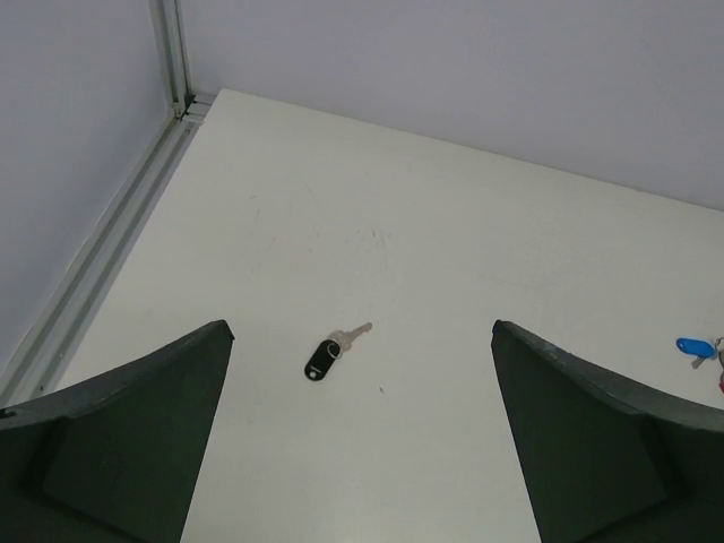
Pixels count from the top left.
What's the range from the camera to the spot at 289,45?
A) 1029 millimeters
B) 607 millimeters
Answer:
B
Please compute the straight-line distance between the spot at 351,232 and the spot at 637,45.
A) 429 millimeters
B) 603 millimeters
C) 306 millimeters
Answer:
A
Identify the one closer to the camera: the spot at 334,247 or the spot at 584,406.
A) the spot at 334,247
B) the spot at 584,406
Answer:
B
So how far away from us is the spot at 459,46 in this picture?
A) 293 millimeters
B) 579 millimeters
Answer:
B
